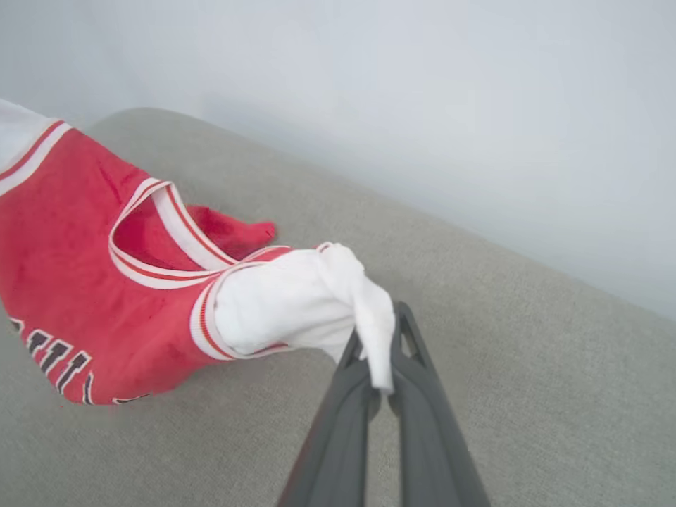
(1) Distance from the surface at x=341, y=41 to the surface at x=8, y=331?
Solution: 20 inches
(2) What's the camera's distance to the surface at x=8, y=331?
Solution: 16 inches
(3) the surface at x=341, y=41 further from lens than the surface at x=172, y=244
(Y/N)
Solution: Y
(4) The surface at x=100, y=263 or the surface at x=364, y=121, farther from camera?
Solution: The surface at x=364, y=121
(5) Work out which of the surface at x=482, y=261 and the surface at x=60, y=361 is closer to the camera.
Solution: The surface at x=60, y=361
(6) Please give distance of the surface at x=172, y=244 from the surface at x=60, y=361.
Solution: 4 inches
